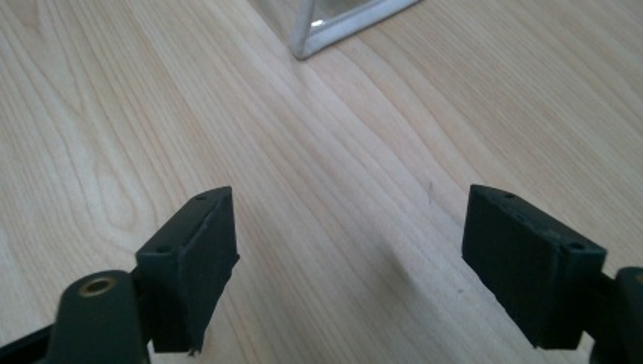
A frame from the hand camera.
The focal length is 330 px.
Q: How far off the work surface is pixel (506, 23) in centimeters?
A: ~0.0 centimeters
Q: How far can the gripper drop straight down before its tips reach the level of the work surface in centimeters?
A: ~1.8 centimeters
